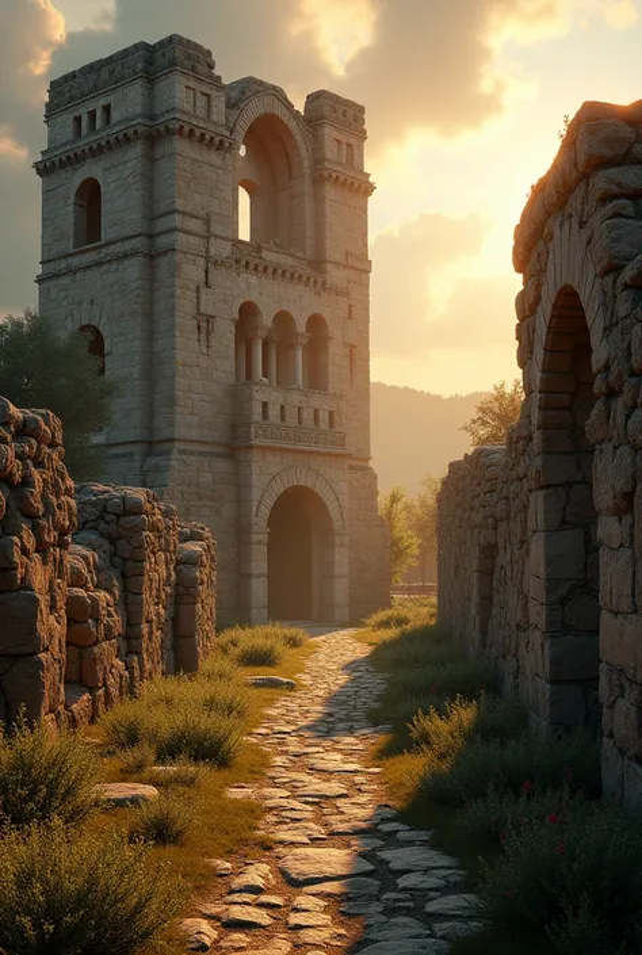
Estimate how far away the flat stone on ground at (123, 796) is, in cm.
624.2
